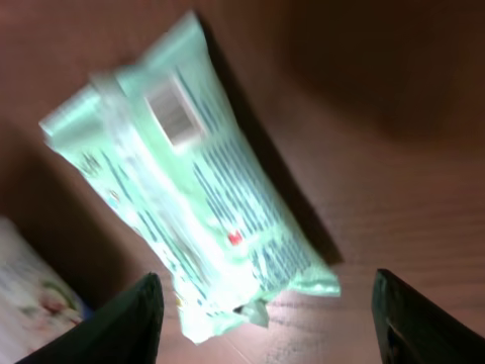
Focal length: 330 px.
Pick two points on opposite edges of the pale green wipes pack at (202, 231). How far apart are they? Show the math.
Physical size: about 13.9 cm
Edge pixels: (116, 71), (251, 322)
Apparent size = sqrt((251 - 116)^2 + (322 - 71)^2) = 285 px
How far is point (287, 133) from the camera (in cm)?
15.2
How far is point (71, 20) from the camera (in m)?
0.148
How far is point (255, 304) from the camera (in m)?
0.163
